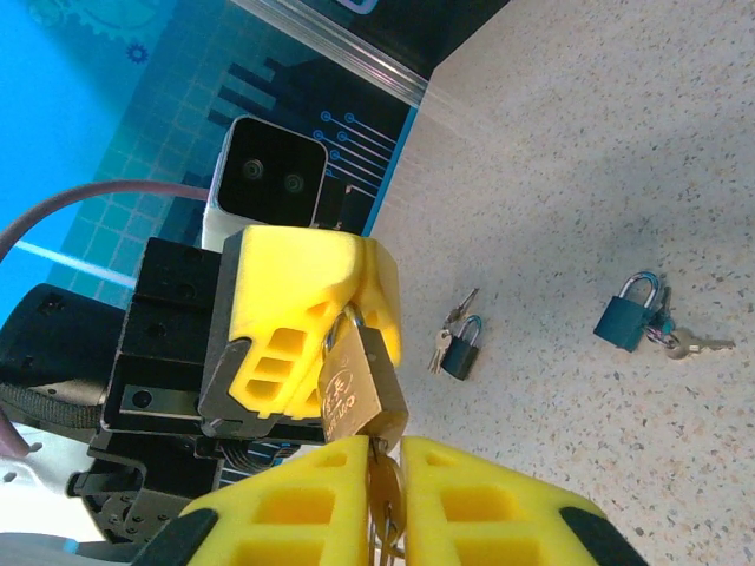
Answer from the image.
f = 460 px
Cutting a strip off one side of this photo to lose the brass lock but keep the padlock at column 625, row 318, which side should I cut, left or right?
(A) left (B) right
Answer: (A) left
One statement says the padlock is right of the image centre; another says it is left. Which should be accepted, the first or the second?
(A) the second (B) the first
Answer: (B) the first
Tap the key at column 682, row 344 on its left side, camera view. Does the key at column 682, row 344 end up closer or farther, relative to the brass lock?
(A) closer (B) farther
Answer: (B) farther
